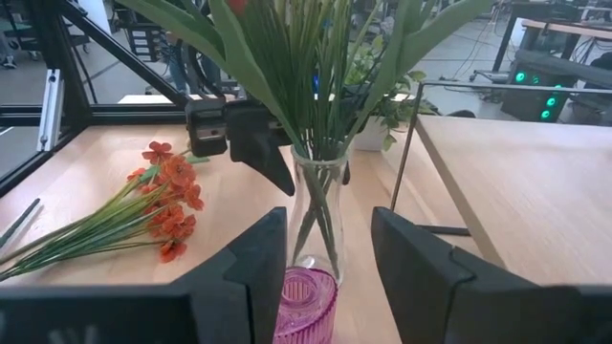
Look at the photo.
the pink ribbed vase at (307, 310) vertical alignment error from the gripper's centerline, hand camera (m; count down as positive) = +0.103
fingertip-to-pink ribbed vase at (307, 310) lateral offset (m; positive means right) = -0.009
end effector to the pink ribbed vase at (307, 310) axial (m) = 0.063
